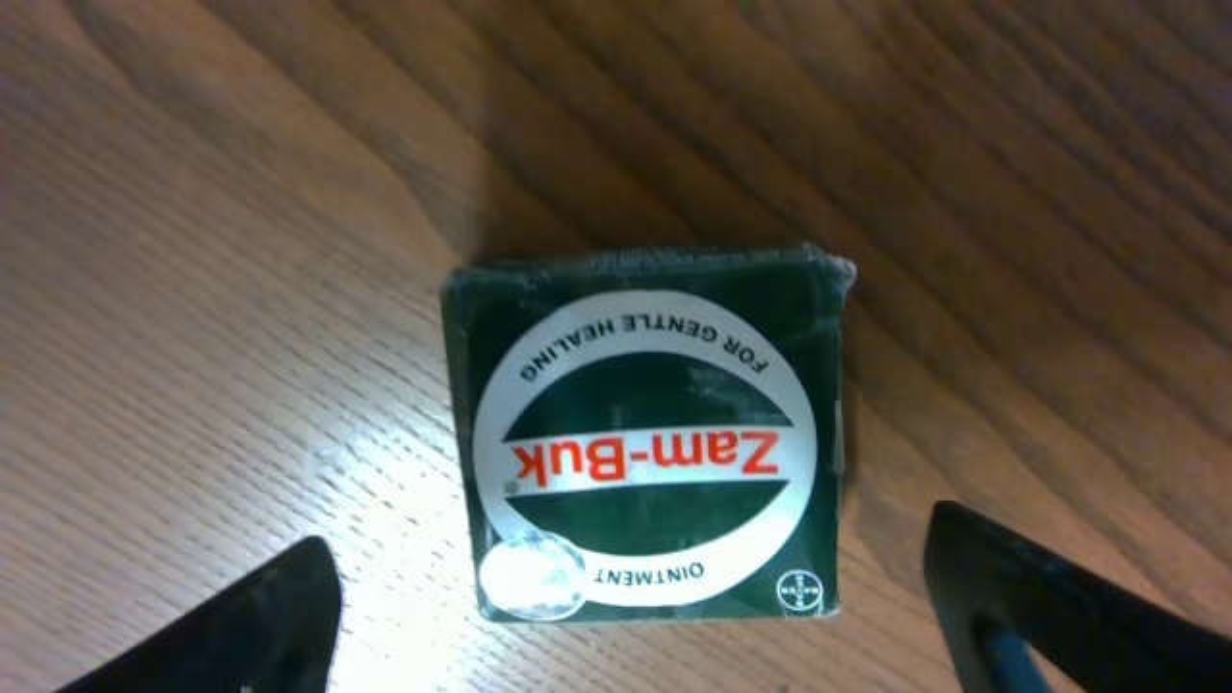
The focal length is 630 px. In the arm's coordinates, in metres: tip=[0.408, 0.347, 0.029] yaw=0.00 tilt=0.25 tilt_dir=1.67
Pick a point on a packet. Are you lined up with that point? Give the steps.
Packet: pixel (643, 359)
Where the gripper would land: (611, 534)
Gap right in the picture: about 0.005 m
Gap up in the picture: about 0.031 m
Picture right, in the arm's axes = (cos(yaw), sin(yaw)) = (cos(0.00), sin(0.00)) = (1.000, 0.000)
Picture up, in the arm's axes = (-sin(yaw), cos(yaw)) = (0.000, 1.000)
Move = gap right * picture right + gap up * picture up = 0.005 * (1.000, 0.000) + 0.031 * (0.000, 1.000) = (0.005, 0.031) m
New position = tip + move = (0.408, 0.347) + (0.005, 0.031) = (0.413, 0.378) m
Length of the move = sqrt(0.005^2 + 0.031^2) = 0.031 m
Lined up (within 0.02 m)? 0.031 >= 0.02, so no
